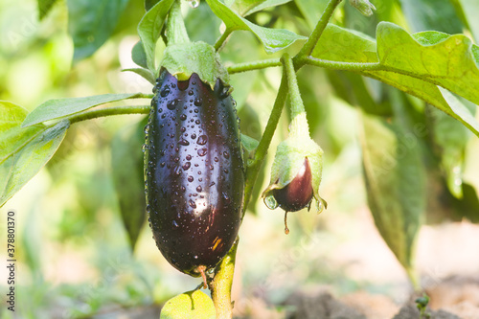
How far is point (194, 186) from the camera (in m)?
0.762
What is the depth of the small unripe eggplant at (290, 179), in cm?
76.1
